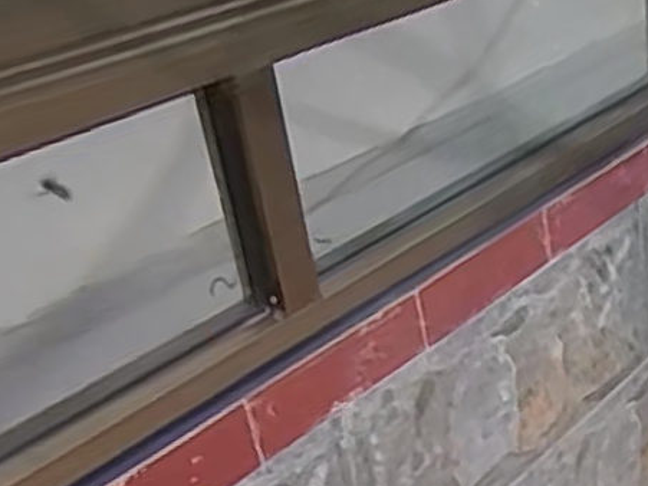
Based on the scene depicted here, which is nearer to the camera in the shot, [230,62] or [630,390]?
[230,62]

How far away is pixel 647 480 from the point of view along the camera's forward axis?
5.411 ft

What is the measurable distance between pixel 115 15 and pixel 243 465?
44.9cm

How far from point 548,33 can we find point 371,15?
14.77 inches

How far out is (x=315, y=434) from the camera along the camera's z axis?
105.1 cm

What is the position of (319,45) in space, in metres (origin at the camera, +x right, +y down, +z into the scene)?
(-0.003, -0.191, 0.951)

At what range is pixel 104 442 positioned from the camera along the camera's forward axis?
0.905 meters

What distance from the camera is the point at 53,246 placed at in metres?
1.201

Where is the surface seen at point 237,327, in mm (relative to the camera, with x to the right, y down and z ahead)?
(-82, 83, 999)

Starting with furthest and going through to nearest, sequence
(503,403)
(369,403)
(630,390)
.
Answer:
(630,390), (503,403), (369,403)

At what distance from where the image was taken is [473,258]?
3.804 ft

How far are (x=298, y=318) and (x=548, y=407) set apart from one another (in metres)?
0.513

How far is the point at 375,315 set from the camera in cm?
108.0

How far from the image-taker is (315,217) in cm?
105.2

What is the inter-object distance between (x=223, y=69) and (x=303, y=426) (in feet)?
1.252

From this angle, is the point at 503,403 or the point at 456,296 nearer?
the point at 456,296

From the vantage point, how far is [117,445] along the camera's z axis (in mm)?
912

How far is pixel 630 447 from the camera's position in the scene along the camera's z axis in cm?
154.8

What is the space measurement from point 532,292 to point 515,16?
358mm

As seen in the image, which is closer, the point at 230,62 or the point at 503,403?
the point at 230,62

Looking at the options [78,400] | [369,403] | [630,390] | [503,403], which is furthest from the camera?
[630,390]

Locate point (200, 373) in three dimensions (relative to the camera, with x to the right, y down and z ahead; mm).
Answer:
(-113, 124, 964)

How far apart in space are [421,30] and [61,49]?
425 millimetres
